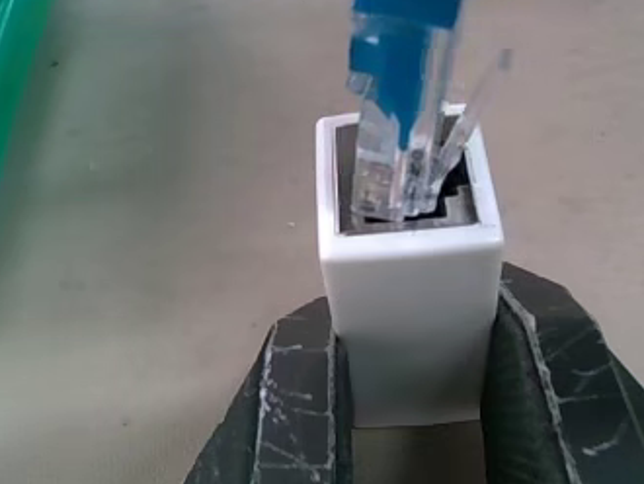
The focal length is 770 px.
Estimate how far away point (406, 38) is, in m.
0.064
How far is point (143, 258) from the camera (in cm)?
11.2
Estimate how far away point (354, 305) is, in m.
0.080
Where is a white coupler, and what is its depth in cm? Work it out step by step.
Pixel: (412, 256)
Edges: (323, 272), (500, 264)
Apparent span = √((500 − 323)² + (272 − 264)²) = 177 px
Physical span ≈ 1.8 cm
Depth = focal length × physical span / apparent span = 770 × 1.8 / 177 = 7.8 cm
